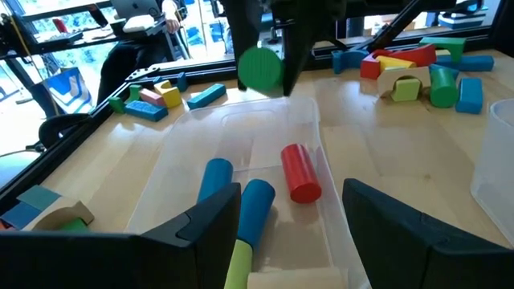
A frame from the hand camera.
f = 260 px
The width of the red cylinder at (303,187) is 3 cm.
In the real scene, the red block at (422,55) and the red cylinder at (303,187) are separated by 33 cm, point to point.
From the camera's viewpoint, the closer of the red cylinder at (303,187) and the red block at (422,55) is the red cylinder.
